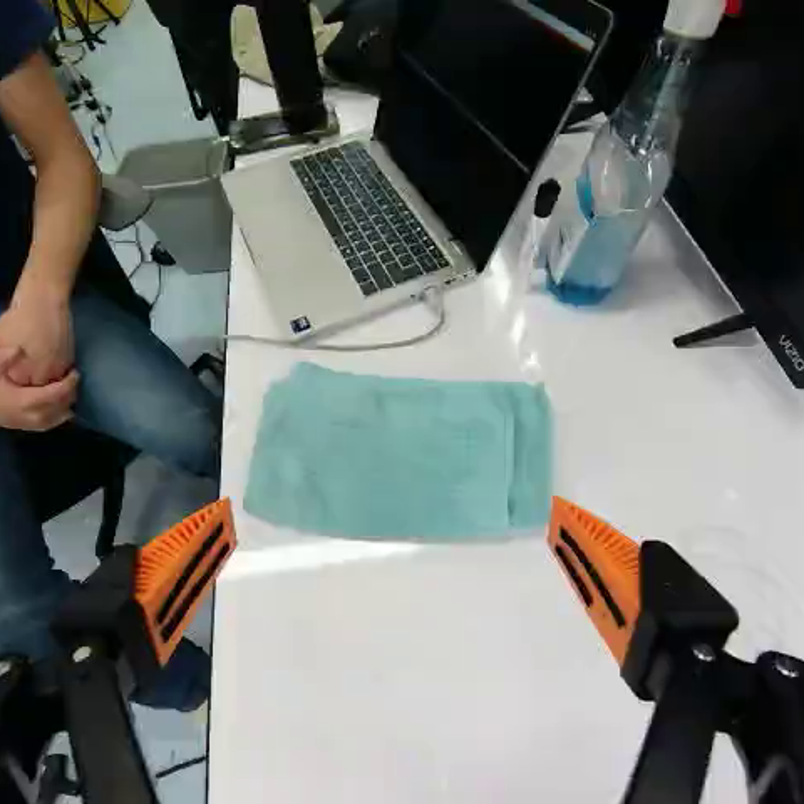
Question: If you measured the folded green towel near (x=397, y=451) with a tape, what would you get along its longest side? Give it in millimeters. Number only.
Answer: 239

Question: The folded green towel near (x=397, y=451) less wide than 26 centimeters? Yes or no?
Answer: Yes

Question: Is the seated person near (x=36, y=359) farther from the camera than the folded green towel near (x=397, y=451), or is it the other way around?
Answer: seated person

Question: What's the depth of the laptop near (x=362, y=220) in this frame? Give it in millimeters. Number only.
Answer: 472

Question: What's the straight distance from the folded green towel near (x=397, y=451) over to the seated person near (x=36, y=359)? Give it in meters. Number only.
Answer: 0.53

